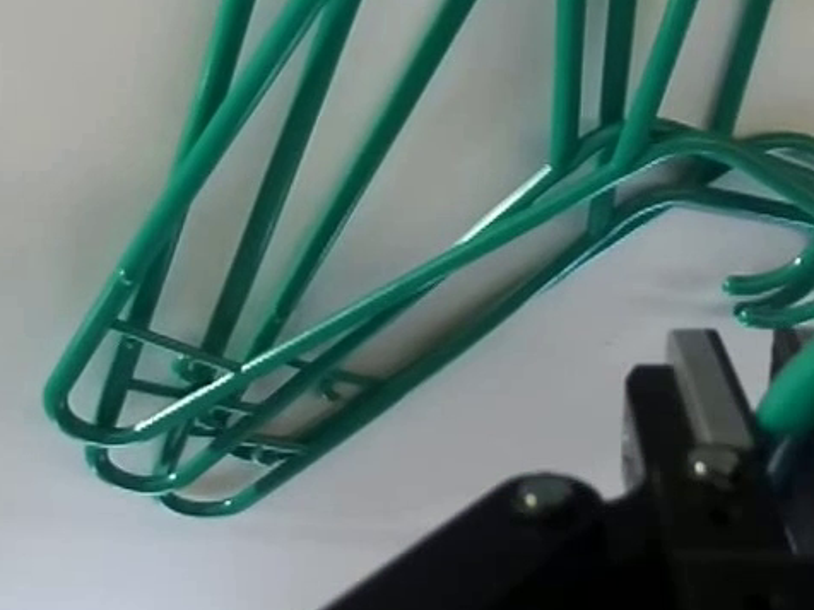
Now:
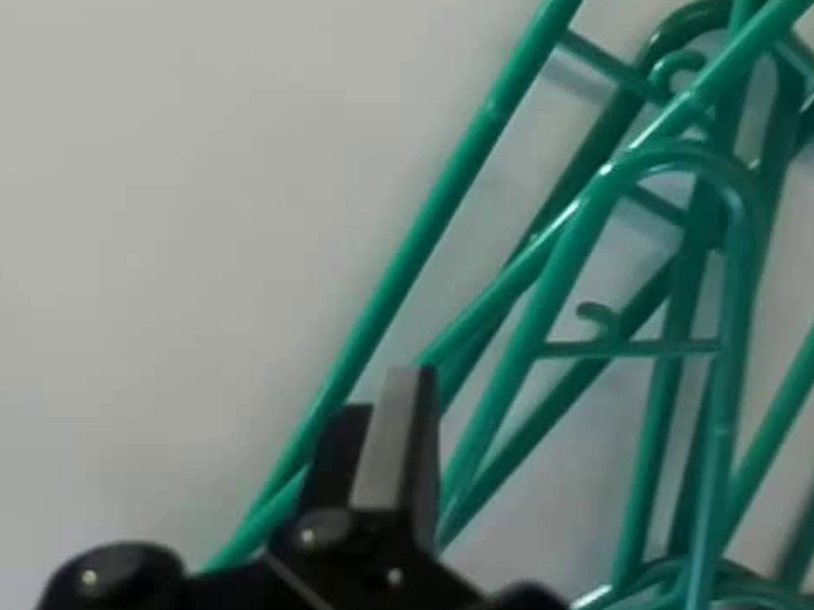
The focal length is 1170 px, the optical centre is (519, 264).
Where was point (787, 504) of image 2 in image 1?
[712, 55]
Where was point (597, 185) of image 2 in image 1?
out of view
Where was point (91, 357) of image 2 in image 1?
out of view
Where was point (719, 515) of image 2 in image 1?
[647, 75]
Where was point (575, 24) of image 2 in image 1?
out of view
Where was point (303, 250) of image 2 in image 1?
out of view
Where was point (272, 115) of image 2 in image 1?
out of view
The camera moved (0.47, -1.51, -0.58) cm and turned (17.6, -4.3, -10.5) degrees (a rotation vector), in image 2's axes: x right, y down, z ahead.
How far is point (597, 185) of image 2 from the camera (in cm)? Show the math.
Match in image 1: out of view, so can't triangulate
Depth ≈ 32.5 cm
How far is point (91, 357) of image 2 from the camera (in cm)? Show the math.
Match in image 1: out of view, so can't triangulate
Depth ≈ 37.4 cm
